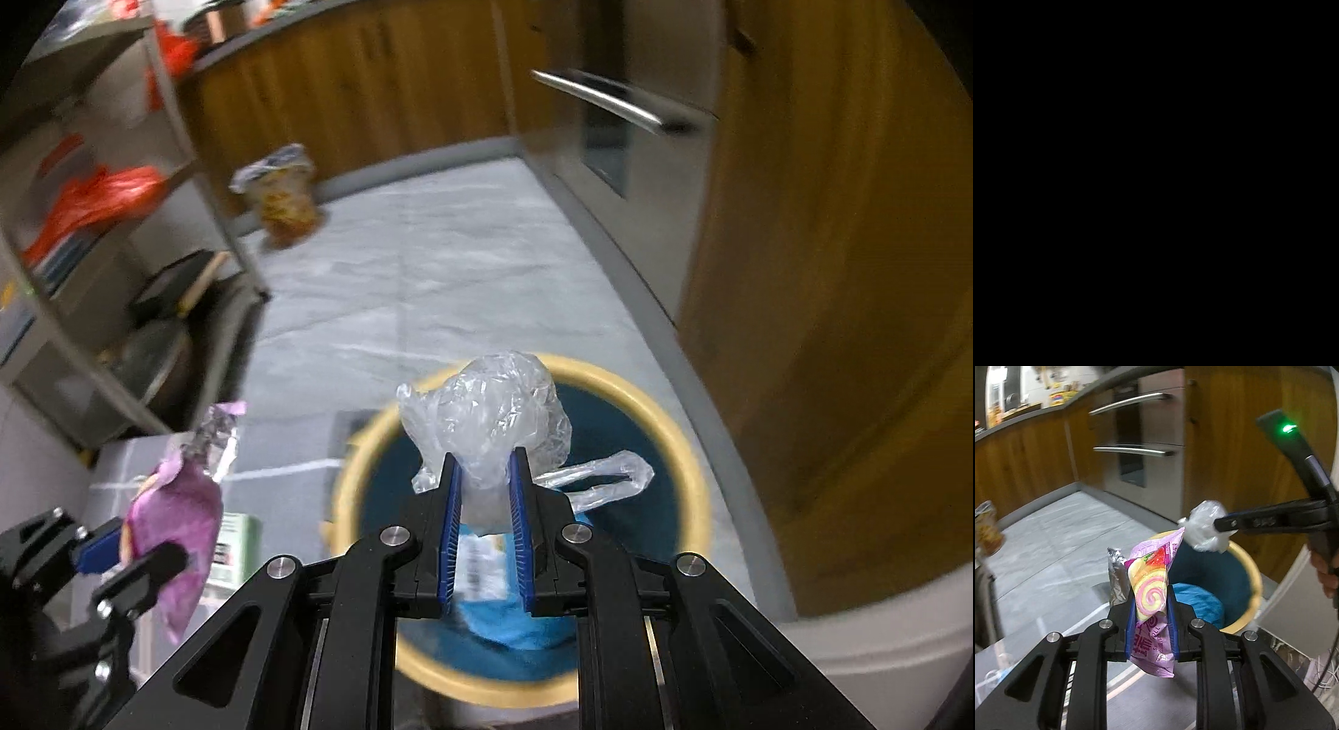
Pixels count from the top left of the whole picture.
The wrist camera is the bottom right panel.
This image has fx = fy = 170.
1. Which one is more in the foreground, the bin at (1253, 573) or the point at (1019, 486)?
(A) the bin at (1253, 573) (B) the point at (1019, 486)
A
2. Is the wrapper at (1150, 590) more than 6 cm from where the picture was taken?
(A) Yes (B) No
A
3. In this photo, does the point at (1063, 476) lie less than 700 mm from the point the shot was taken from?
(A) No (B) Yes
A
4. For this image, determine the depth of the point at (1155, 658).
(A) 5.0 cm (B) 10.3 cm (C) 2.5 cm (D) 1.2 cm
B
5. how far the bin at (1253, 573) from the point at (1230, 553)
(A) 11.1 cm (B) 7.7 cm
B
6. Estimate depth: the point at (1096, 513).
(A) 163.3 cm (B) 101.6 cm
B
